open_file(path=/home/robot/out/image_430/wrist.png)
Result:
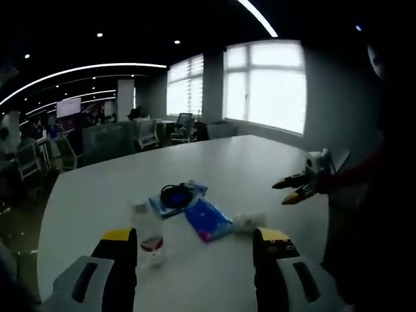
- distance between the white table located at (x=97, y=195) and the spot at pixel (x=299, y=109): 8 ft
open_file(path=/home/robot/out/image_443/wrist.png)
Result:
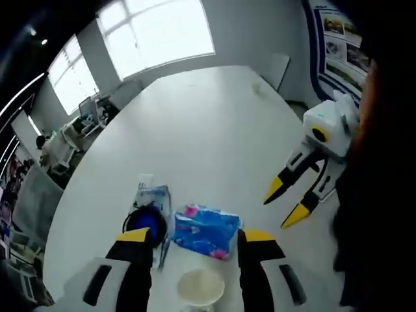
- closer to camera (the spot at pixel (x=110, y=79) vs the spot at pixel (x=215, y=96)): The spot at pixel (x=215, y=96)
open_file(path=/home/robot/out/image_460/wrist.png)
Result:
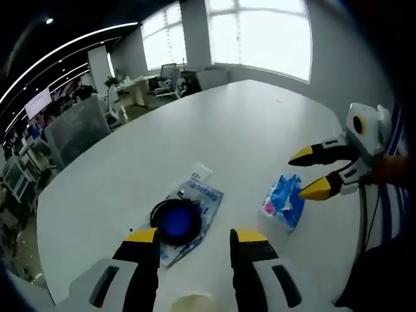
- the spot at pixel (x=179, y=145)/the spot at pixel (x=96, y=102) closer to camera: The spot at pixel (x=179, y=145)
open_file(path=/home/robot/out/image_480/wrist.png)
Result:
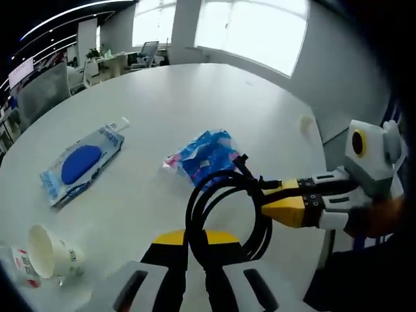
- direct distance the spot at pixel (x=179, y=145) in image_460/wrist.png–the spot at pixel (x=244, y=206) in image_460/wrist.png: 1 ft
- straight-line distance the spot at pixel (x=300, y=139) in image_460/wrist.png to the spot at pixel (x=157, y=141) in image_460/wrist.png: 2 ft
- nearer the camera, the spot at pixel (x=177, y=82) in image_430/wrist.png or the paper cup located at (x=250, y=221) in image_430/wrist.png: The paper cup located at (x=250, y=221) in image_430/wrist.png
